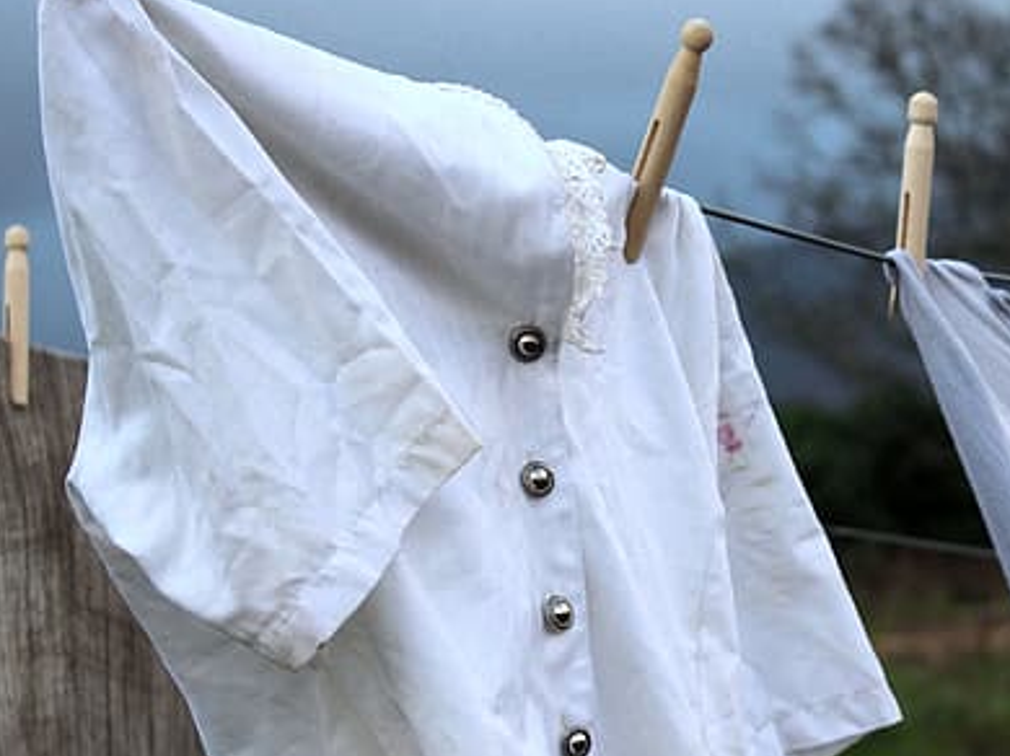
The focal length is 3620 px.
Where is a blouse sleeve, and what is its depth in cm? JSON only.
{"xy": [221, 343], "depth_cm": 123.3}
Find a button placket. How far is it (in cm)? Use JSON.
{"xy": [563, 609], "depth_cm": 130.6}
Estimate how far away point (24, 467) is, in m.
1.393
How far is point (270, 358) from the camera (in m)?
1.236
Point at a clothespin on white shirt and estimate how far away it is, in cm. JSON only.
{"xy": [664, 133], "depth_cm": 138.6}
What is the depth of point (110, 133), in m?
1.238
